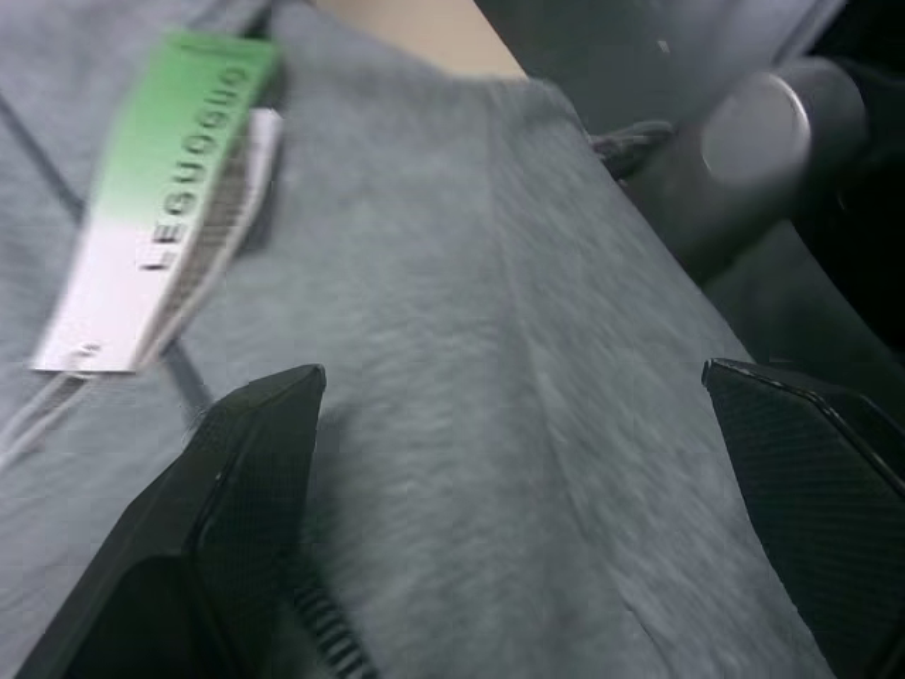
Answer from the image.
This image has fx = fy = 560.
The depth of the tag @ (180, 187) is 13.3 centimeters.
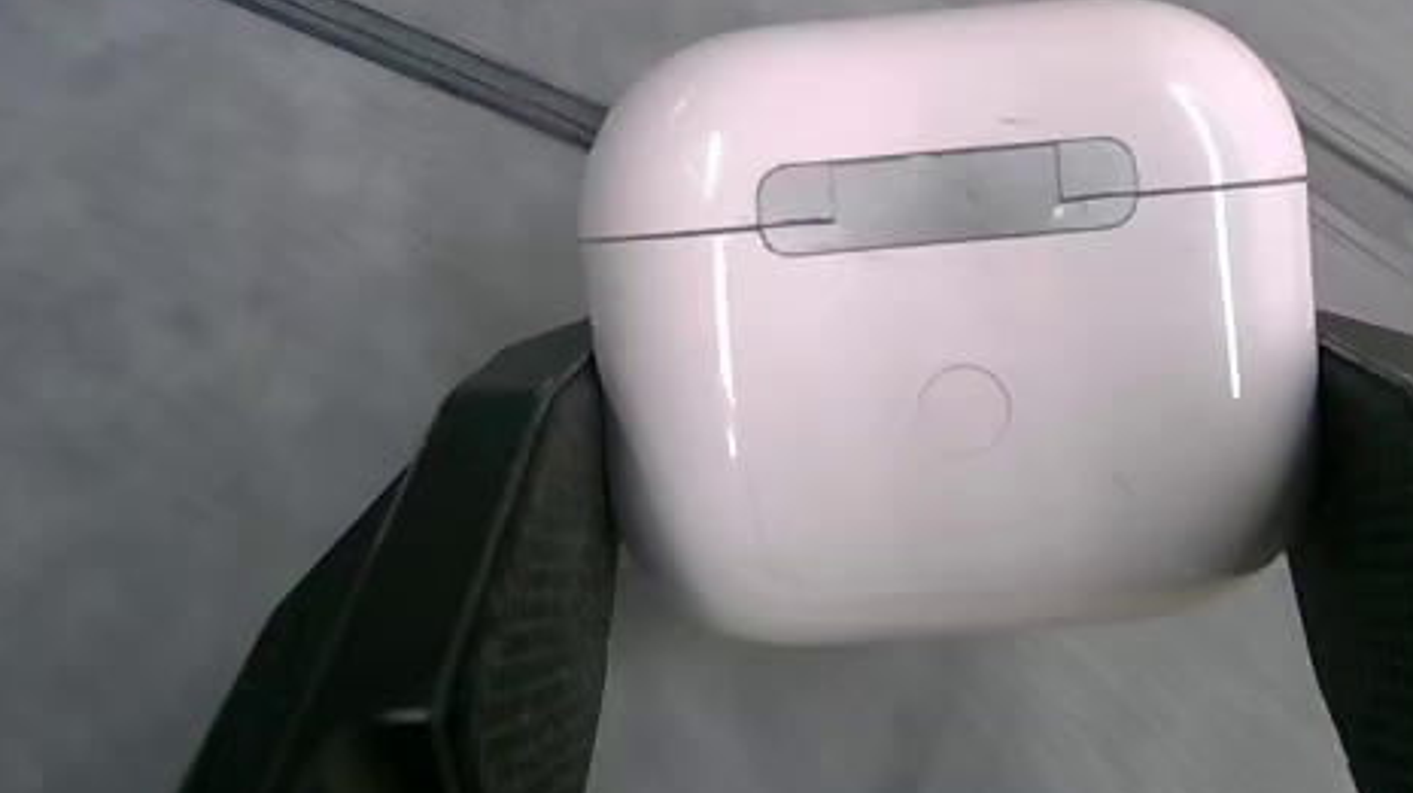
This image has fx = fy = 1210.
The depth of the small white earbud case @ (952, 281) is 8.3 centimeters.
